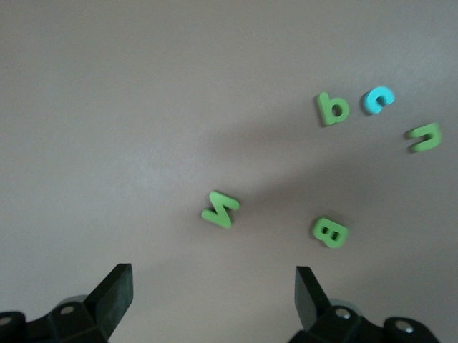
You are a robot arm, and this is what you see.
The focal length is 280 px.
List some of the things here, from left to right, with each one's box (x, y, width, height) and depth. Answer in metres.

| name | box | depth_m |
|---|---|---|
| green letter | [201, 191, 39, 38] | 0.298 |
| green letter | [313, 217, 36, 31] | 0.300 |
| green letter | [317, 92, 32, 34] | 0.285 |
| blue letter | [364, 86, 31, 28] | 0.285 |
| green letter | [408, 123, 34, 29] | 0.287 |

